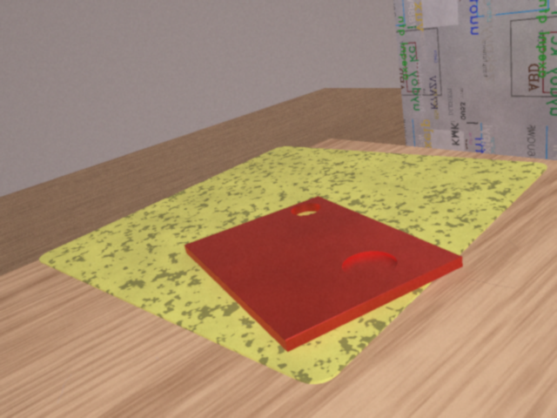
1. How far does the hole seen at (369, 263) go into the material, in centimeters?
Approximately 0.3 cm.
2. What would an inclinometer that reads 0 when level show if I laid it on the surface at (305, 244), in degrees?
Approximately 0°.
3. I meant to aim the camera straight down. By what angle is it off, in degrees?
Approximately 69°.
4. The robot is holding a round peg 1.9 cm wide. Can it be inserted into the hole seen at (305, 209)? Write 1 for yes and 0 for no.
1
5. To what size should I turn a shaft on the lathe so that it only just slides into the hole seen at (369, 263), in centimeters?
Approximately 4.3 cm.
